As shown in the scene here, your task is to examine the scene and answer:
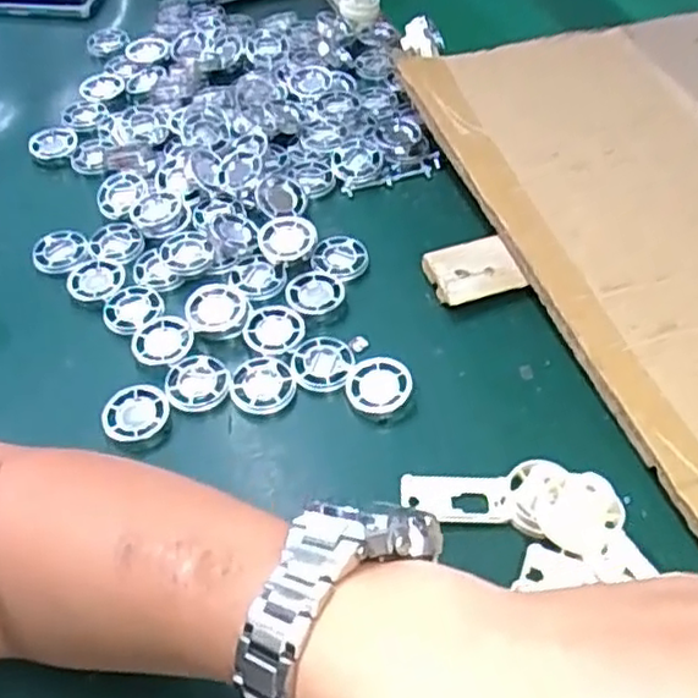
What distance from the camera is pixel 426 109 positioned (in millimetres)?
618

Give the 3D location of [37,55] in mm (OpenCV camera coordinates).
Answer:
(-321, -302, 772)

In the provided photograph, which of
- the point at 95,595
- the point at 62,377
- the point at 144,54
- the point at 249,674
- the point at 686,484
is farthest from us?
the point at 144,54

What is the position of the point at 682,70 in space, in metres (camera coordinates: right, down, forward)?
(0.282, -0.236, 0.661)

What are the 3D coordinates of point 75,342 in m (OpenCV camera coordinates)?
(-0.180, -0.004, 0.501)

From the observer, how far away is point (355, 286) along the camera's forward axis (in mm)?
531

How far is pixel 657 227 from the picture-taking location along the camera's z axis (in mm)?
535

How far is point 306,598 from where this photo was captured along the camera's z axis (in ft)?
0.74

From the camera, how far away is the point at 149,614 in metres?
0.26

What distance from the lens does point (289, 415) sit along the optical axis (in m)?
0.47

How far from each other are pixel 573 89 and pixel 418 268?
23.3 cm

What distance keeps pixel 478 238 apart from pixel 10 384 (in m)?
0.33

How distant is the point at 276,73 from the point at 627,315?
1.243 ft

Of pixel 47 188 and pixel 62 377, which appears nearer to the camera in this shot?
pixel 62 377

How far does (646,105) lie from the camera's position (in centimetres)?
62.6

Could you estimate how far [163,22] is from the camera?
72.9cm

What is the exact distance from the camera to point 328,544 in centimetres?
23.7

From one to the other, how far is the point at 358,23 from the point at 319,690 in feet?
2.25

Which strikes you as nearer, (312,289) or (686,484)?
(686,484)

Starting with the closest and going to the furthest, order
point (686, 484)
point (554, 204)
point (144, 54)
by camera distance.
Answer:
point (686, 484)
point (554, 204)
point (144, 54)

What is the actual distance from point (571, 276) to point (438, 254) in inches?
3.47

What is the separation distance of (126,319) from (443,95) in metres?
0.31
